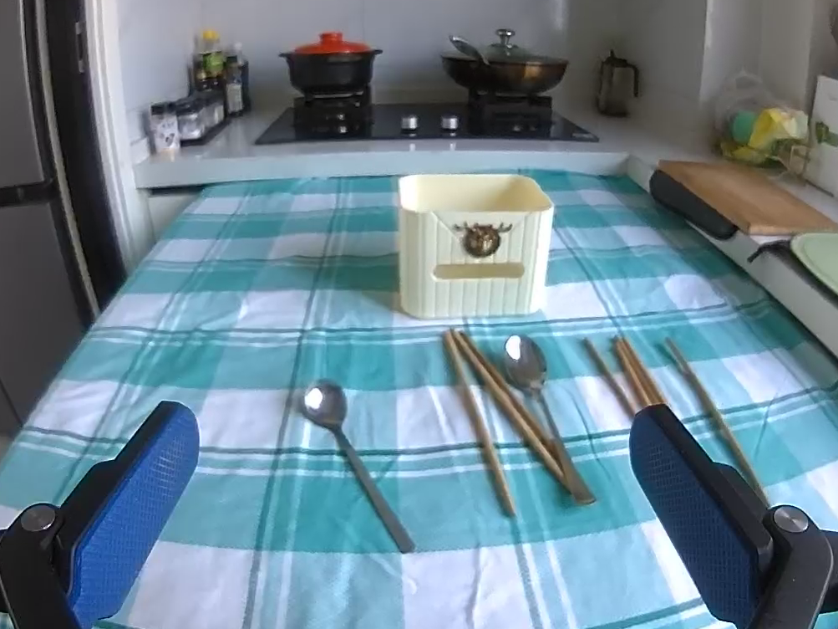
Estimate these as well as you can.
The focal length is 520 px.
Reading the picture as a north-up map, is the spoon at pixel (324,399) further north than the stove at pixel (320,115)? Answer: No
Would the lens need a longer focus distance for the stove at pixel (320,115) than for the spoon at pixel (324,399)? Answer: Yes
